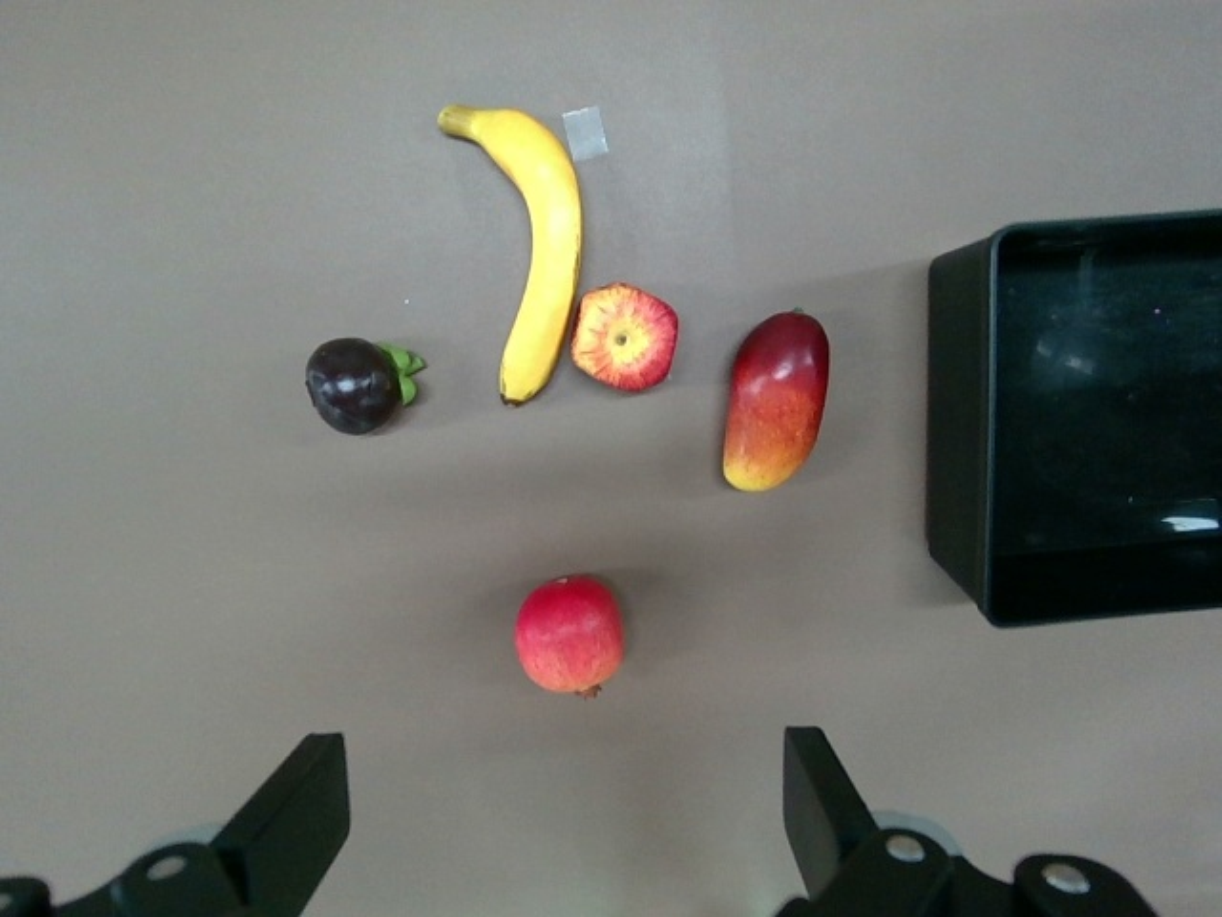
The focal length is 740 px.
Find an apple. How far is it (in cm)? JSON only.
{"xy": [625, 333], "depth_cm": 45.5}
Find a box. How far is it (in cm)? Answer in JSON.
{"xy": [1075, 419], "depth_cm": 53.5}
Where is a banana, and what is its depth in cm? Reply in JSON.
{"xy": [520, 144], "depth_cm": 45.2}
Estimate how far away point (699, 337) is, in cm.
51.3
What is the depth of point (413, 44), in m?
0.464
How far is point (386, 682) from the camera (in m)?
0.567
